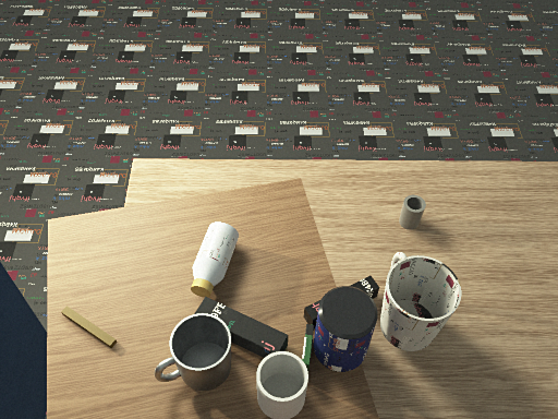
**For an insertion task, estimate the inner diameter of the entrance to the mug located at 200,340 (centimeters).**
7.1

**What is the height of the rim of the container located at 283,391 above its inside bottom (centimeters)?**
6.2

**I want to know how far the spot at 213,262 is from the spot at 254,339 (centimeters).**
13.0

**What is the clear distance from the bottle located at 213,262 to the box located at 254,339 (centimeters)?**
1.0

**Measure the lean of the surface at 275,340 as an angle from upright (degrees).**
90

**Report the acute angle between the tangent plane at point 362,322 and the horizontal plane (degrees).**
0

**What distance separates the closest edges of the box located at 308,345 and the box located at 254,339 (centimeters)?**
2.2

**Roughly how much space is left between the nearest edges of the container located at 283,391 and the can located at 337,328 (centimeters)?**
3.8

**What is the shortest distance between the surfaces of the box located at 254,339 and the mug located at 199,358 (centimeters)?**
0.9

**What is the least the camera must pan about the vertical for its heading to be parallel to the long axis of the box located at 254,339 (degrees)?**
65

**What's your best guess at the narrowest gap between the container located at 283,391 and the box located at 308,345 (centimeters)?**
0.6

